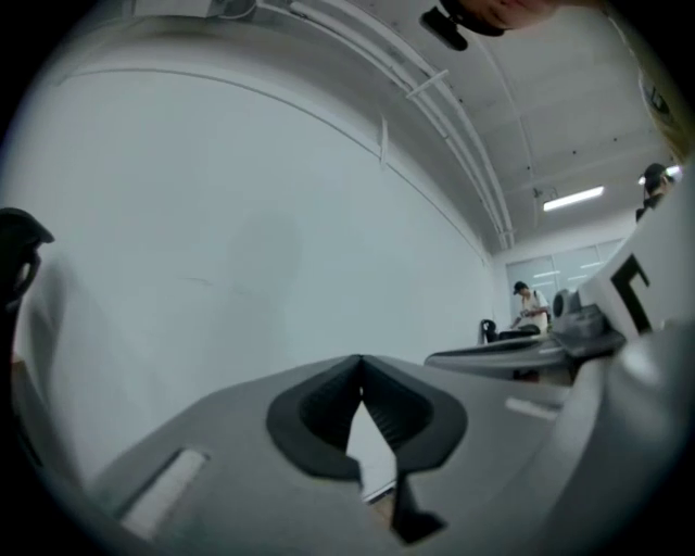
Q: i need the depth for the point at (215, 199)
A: 411 millimeters.
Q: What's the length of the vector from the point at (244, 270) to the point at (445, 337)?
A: 1346 millimeters.
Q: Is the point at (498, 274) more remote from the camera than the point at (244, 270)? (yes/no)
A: Yes.
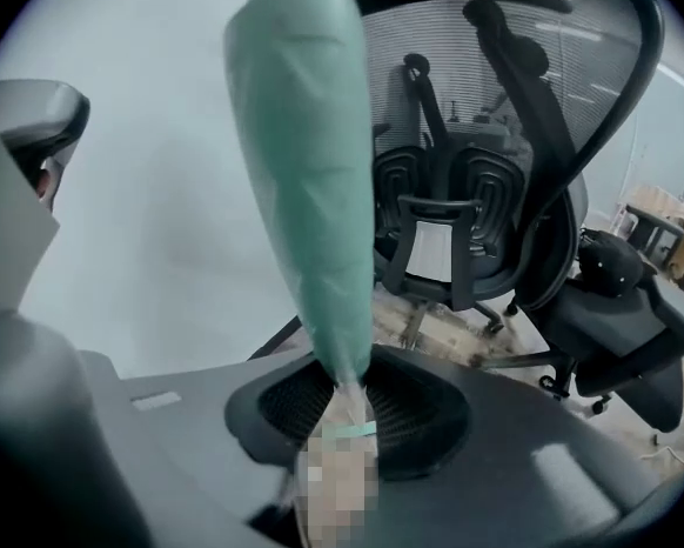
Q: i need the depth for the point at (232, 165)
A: 417 millimeters.
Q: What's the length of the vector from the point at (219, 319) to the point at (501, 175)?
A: 834 millimeters.
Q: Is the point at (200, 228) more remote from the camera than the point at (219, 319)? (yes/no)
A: No.
